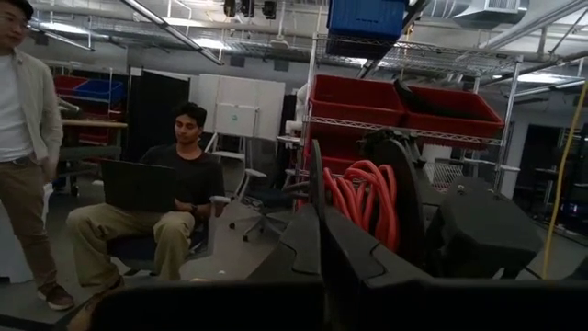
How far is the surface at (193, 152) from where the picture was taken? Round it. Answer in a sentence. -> The surface at (193, 152) has a depth from the camera of 186 cm.
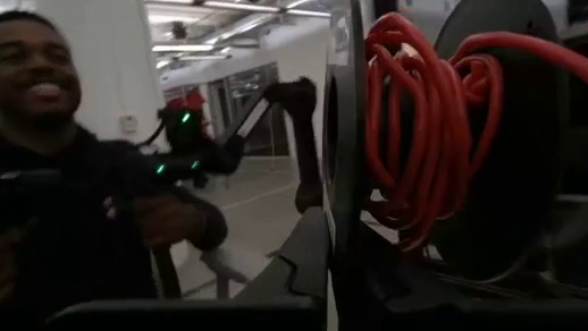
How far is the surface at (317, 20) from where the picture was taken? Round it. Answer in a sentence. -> The surface at (317, 20) has a depth from the camera of 518 cm.
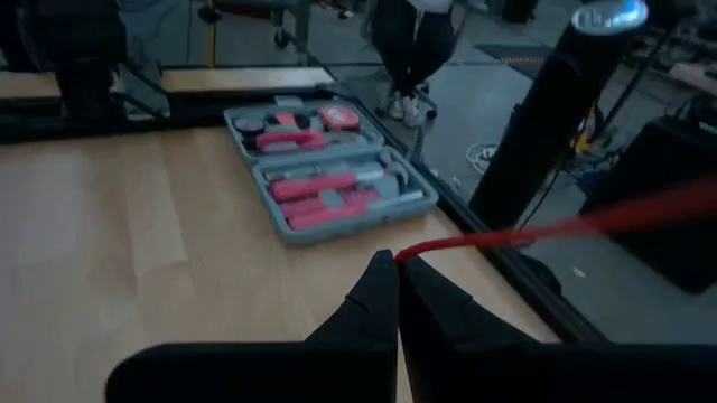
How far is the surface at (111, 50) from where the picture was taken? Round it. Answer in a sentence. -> The surface at (111, 50) has a depth from the camera of 40 cm.
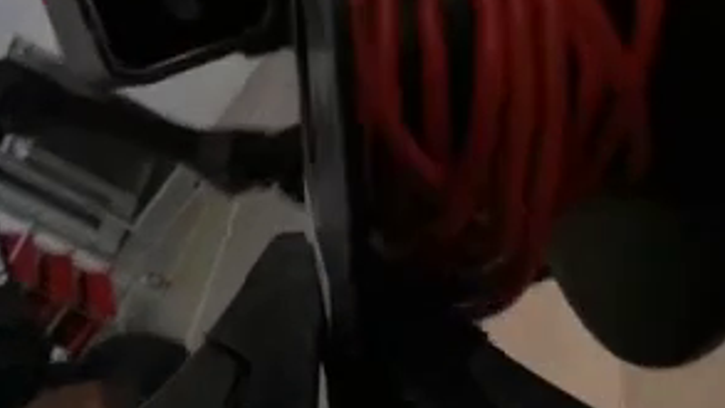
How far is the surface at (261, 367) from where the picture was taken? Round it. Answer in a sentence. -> The surface at (261, 367) has a depth from the camera of 7 cm.
